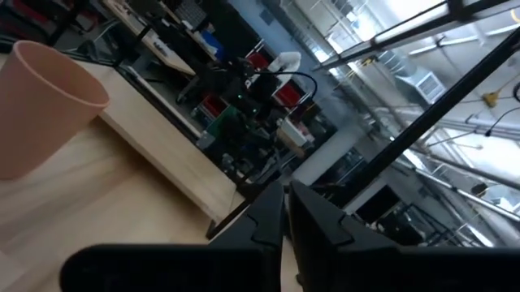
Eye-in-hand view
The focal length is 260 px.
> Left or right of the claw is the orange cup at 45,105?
Left, that's it.
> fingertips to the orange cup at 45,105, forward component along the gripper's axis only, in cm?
About 13.3 centimetres.
